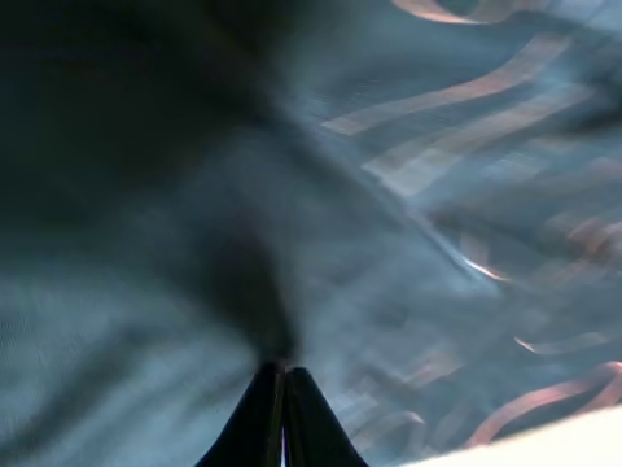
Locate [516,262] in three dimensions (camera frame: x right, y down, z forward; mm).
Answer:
(66, 9, 140)

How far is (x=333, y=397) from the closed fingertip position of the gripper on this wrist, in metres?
0.05

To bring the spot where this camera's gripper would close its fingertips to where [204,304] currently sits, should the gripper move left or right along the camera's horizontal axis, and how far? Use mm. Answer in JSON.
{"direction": "left", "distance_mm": 21}

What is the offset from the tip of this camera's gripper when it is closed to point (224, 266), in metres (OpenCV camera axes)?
(-0.015, -0.026, 0.008)

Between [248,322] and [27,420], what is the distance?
6.4 centimetres

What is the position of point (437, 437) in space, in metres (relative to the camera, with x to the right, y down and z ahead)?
(0.053, 0.086, 0.180)

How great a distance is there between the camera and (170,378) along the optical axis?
0.377ft

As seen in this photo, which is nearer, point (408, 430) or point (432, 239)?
point (432, 239)

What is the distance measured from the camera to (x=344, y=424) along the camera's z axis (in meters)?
0.15

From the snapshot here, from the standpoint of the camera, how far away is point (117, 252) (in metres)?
0.09

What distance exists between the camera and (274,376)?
0.09 m

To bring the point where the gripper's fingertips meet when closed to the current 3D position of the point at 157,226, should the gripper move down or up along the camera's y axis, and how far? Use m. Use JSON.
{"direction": "up", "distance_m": 0.036}

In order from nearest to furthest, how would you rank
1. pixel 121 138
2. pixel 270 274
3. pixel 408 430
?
pixel 121 138, pixel 270 274, pixel 408 430

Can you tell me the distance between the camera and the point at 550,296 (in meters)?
0.15

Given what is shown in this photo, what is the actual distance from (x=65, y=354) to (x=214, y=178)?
0.196ft

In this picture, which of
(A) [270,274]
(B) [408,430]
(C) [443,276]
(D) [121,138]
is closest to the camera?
(D) [121,138]

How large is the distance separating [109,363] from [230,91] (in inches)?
3.01

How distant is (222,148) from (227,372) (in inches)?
2.62

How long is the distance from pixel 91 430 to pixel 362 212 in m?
0.10

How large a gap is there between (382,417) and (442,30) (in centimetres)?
13.3

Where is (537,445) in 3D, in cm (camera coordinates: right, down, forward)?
(10.4, 9.8, 19.9)

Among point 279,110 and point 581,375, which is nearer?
point 279,110

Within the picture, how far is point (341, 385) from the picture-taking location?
141mm

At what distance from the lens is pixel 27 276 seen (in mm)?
88

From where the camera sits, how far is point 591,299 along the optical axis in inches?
6.24

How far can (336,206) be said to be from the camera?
0.345 feet

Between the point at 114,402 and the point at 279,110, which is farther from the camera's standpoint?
the point at 114,402
